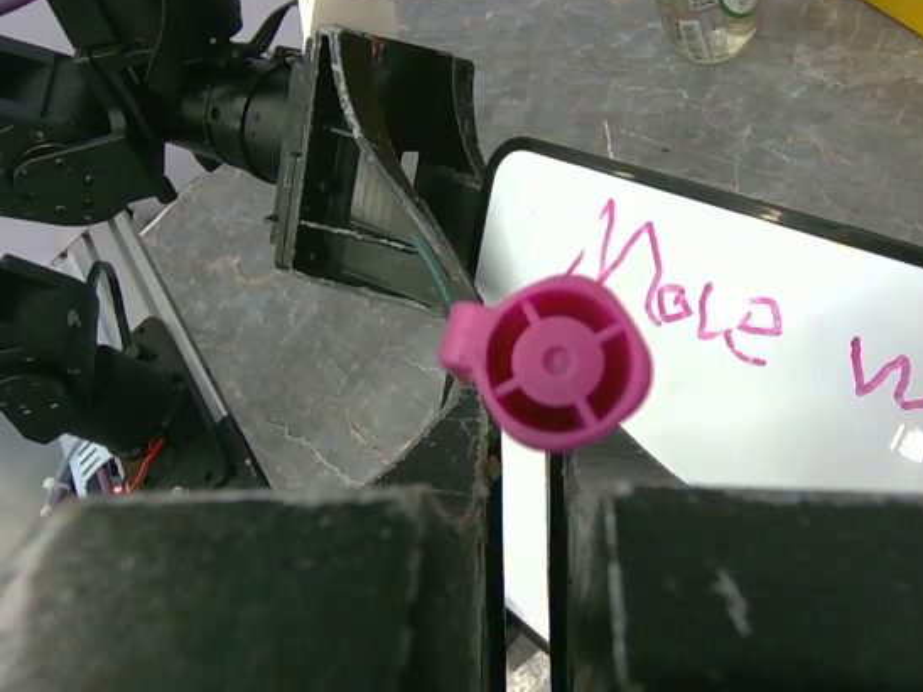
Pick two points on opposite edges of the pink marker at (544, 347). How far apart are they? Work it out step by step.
Actual size ≈ 1.6 cm
Opposite edges: (502, 302), (618, 425)
Size in pixels = √((618 − 502)² + (425 − 302)²) = 169 px
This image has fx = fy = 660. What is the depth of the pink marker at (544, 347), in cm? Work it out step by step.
Distance from the camera = focal length × actual size / size in pixels = 660 × 1.6 / 169 = 6.2 cm
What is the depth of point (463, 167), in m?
0.312
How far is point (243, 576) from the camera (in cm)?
3.1
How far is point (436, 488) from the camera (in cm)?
7.9
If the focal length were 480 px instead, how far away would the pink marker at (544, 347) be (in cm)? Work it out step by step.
Distance from the camera = focal length × actual size / size in pixels = 480 × 1.6 / 169 = 4.5 cm
